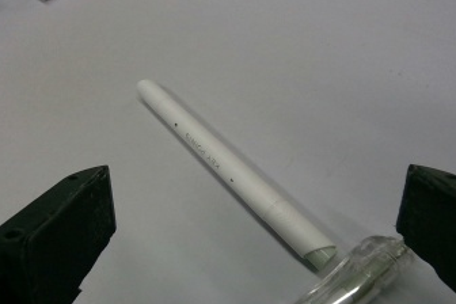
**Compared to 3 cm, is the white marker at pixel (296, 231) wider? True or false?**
false

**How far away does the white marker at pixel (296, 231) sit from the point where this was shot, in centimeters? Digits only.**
11.9

